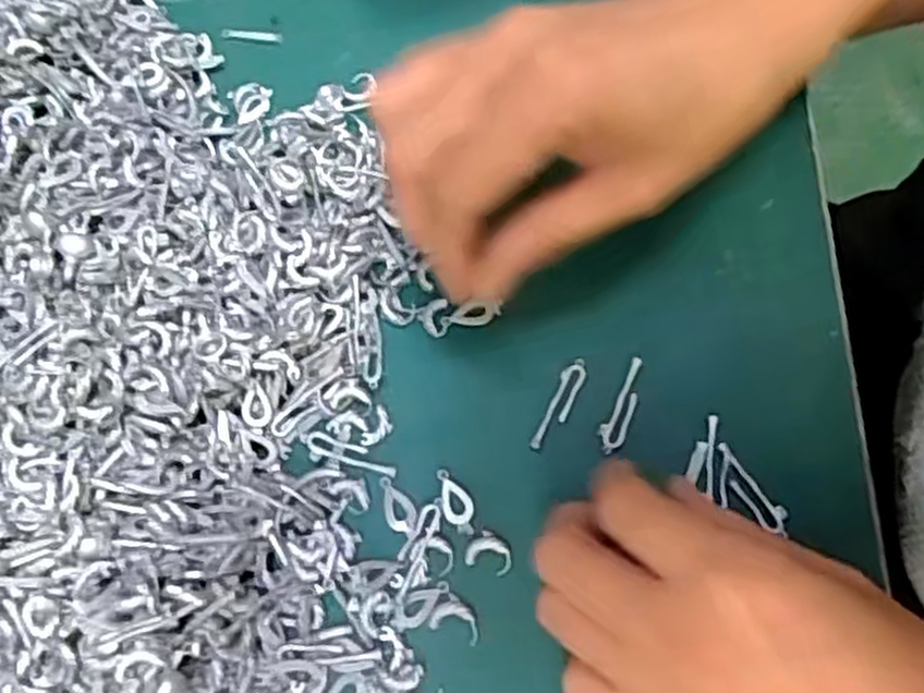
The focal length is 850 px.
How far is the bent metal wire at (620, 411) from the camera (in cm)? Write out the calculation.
Opposite edges: (643, 362), (601, 449)
True size ≈ 3.2 cm
Apparent size = sqrt((643 - 601)^2 + (449 - 362)^2) = 97 px
Depth = focal length * true size / apparent size = 850 * 3.2 / 97 = 28.0 cm
